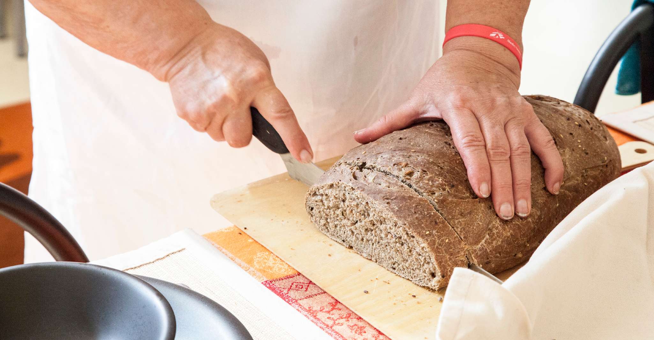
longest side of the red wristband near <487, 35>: 0.065 metres
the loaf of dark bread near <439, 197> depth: 0.634 metres
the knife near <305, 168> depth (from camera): 0.752 metres
